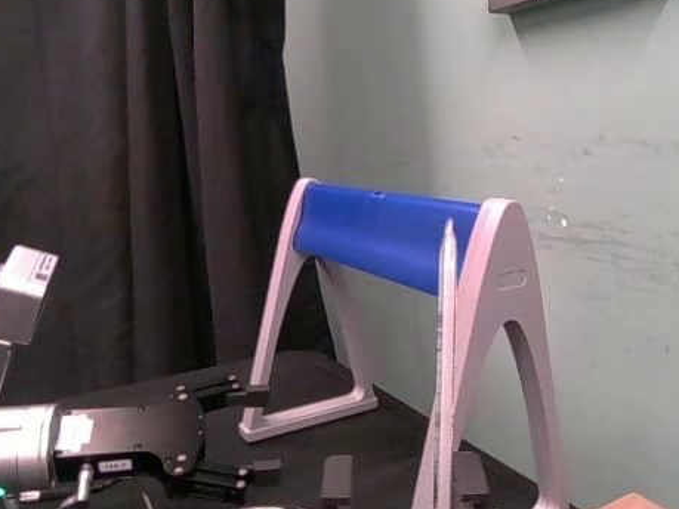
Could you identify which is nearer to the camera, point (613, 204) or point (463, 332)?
point (463, 332)

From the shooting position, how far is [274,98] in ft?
3.604

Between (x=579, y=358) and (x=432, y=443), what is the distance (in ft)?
1.606

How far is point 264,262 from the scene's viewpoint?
1.084 meters

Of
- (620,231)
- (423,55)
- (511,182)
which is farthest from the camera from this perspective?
(423,55)

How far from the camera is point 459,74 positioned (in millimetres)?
921

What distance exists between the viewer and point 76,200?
115.4cm

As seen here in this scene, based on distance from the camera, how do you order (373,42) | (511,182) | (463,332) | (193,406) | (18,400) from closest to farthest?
(463,332) → (193,406) → (511,182) → (373,42) → (18,400)

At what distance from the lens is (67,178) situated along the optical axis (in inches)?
45.40

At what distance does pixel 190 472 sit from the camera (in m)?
0.385

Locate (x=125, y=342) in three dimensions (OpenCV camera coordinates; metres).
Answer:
(-0.423, 0.175, 1.166)

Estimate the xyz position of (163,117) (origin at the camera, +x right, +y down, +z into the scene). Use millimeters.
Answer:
(-314, -244, 1063)

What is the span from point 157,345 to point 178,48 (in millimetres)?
538

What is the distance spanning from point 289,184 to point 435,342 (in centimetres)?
41.1

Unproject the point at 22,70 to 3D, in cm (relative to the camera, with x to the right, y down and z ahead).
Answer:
(-59.3, -34.5, 112.6)

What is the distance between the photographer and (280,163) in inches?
44.14

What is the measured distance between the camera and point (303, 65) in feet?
4.441

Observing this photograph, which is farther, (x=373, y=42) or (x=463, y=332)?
(x=373, y=42)

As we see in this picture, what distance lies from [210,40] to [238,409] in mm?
609

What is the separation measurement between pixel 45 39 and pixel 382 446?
3.266 ft

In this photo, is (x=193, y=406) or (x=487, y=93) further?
(x=487, y=93)

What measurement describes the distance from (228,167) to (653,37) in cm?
65.1

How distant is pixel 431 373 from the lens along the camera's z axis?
1095 millimetres
